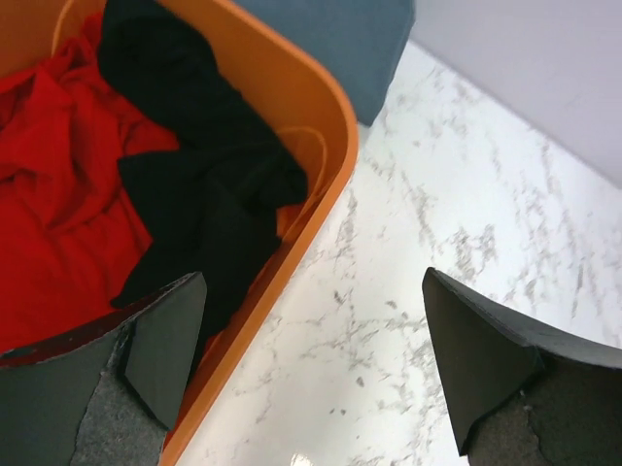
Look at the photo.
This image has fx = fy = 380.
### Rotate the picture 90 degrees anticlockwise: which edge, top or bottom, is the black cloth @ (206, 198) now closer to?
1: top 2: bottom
2

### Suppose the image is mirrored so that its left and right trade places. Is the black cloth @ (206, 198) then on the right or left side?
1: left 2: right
2

